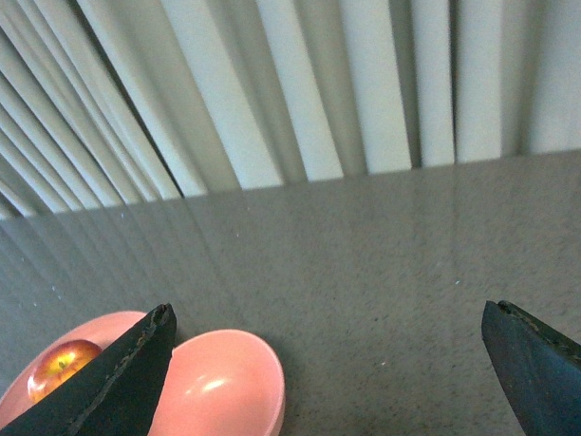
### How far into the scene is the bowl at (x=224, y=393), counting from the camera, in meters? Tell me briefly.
The z-distance from the camera to the bowl at (x=224, y=393) is 0.353 m.

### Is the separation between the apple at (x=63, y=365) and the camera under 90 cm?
Yes

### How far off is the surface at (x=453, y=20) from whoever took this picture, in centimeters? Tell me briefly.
In this image, the depth of the surface at (x=453, y=20) is roughly 47.7 cm.

